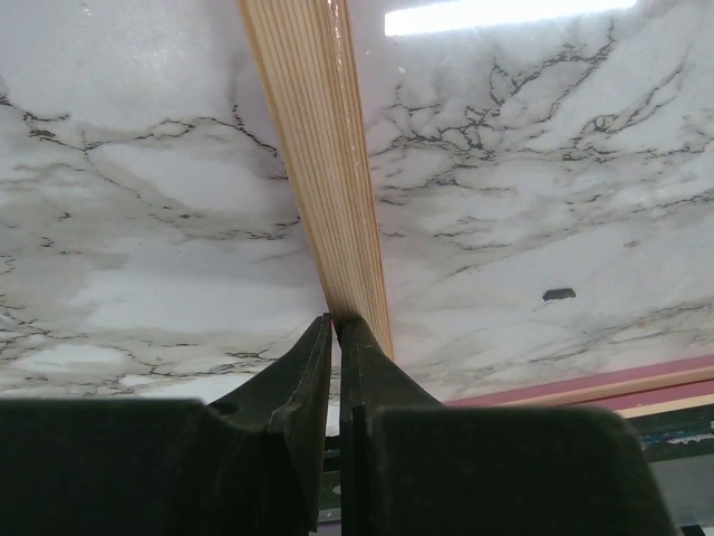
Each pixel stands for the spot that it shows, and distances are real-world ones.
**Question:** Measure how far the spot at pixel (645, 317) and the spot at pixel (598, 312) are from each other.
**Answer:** 2.9 centimeters

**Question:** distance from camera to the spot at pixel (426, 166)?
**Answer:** 12.9 centimeters

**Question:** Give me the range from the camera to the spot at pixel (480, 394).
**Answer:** 24.9 centimeters

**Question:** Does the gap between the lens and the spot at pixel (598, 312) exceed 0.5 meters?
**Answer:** no

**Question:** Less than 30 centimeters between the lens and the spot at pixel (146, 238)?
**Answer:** yes

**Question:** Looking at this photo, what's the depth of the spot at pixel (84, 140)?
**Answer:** 11.0 centimeters

